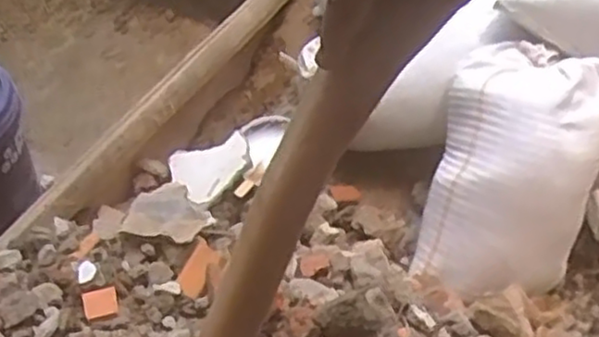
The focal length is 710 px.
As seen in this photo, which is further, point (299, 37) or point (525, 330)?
point (299, 37)

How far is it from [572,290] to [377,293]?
1.868ft

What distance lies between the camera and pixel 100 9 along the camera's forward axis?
1.936 metres

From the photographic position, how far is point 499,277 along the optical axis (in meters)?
1.222

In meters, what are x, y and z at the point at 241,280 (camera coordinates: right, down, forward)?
(-0.037, 0.069, 0.442)

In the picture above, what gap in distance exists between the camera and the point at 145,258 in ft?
3.702

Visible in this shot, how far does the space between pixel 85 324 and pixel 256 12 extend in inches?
33.68

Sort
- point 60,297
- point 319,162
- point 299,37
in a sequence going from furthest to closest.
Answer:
1. point 299,37
2. point 60,297
3. point 319,162

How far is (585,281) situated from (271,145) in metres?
0.675

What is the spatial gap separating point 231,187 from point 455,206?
414mm

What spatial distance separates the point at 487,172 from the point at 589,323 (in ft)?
1.254

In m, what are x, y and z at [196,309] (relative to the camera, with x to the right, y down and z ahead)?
(-0.153, 0.210, 1.051)

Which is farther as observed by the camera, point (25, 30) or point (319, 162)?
point (25, 30)

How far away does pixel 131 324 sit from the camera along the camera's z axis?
1.009m

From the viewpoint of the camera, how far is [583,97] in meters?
1.246

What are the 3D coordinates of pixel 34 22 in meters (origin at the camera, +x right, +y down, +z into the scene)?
(-0.728, -0.401, 1.901)

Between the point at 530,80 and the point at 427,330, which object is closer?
the point at 427,330

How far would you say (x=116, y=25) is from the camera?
1921 mm

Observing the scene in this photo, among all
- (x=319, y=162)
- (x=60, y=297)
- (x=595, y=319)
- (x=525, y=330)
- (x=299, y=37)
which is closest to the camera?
(x=319, y=162)

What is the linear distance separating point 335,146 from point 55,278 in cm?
76.9

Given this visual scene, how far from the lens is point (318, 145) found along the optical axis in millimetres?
393

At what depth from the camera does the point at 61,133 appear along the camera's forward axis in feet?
5.549

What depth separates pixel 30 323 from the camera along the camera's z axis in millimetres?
966
